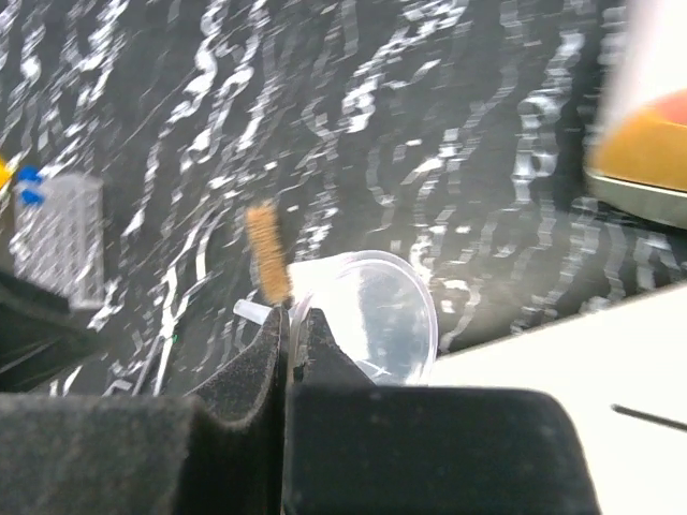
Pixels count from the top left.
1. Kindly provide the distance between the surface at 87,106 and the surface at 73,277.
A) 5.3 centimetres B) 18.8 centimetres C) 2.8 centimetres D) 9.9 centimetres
B
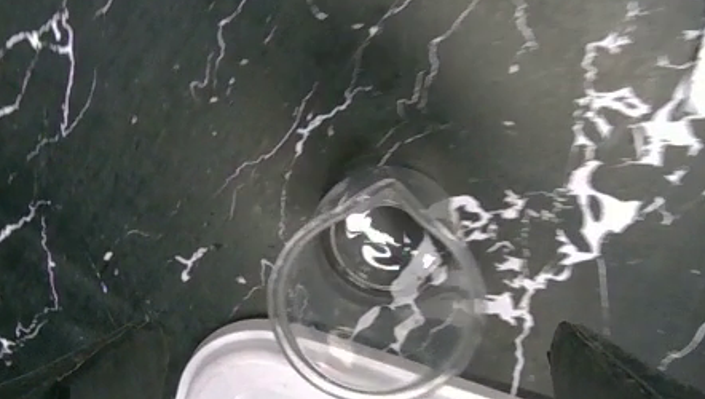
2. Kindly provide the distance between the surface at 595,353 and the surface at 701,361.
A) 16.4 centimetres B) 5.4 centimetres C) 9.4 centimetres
A
